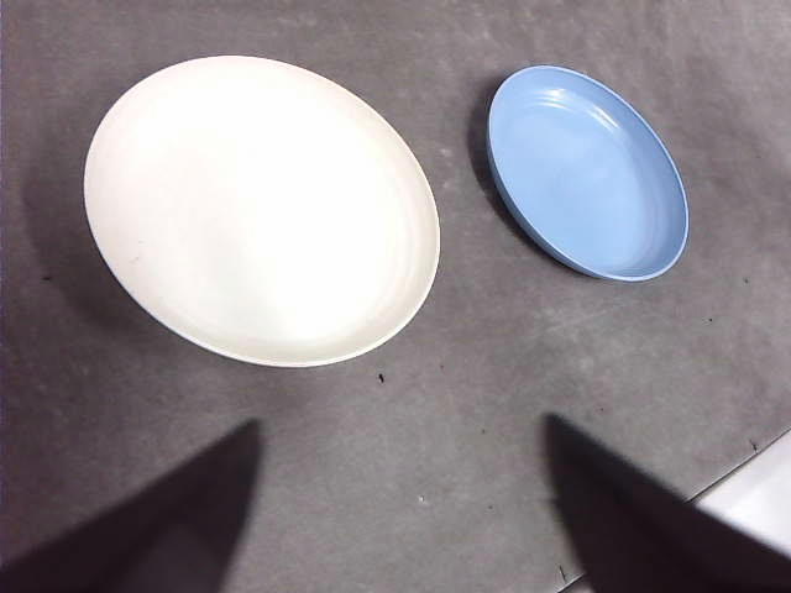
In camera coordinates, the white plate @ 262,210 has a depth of 13.5 inches.
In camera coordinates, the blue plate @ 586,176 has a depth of 19.1 inches.
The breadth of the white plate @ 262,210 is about 7.9 inches.
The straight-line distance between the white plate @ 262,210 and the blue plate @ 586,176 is 11.2 inches.
